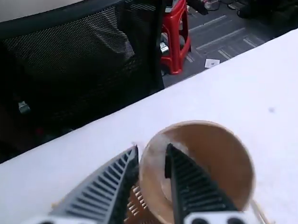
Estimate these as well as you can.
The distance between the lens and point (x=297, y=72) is 40.8 cm.
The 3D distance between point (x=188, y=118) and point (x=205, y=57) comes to 134.3 cm.
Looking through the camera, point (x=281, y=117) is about 36.4 cm away.
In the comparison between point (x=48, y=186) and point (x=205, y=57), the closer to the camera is point (x=48, y=186).
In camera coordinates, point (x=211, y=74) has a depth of 44.5 cm.
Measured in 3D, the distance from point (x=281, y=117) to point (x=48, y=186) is 41.7 cm.
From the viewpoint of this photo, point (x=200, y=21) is 188.3 cm away.
